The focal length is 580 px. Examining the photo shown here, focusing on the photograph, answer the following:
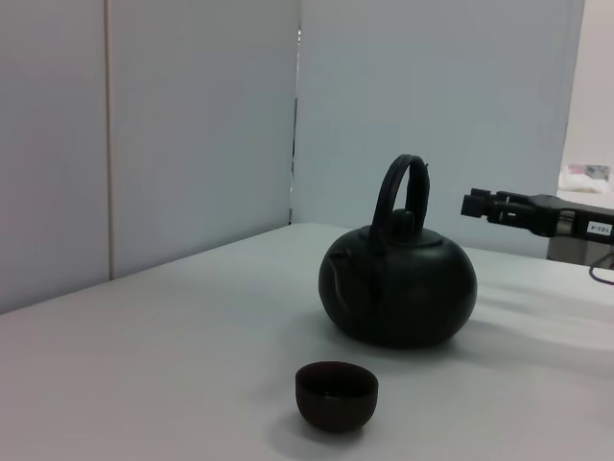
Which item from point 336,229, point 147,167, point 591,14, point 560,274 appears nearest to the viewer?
point 147,167

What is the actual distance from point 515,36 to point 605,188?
5.215 ft

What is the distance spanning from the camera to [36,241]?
54.2cm

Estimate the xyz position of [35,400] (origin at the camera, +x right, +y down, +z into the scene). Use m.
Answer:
(-0.171, 0.108, 0.381)

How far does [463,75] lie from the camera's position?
84.5 cm

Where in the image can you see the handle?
[387, 192]

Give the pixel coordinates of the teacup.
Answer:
(337, 396)

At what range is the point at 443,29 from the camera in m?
0.845

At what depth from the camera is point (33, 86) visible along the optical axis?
514 mm

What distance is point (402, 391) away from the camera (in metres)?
0.413

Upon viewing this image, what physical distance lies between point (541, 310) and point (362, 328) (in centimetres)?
23.4

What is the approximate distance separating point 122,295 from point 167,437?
0.269 m

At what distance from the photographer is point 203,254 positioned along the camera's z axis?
76.1cm

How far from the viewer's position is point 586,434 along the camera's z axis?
36.8cm

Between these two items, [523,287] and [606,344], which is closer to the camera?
[606,344]

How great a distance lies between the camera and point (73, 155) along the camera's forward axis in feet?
1.853

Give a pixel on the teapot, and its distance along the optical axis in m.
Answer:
(399, 282), 0.452 m

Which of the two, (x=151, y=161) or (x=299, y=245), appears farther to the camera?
(x=299, y=245)

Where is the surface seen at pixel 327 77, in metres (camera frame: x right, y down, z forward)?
(0.043, -0.248, 0.934)

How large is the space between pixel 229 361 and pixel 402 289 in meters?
0.144
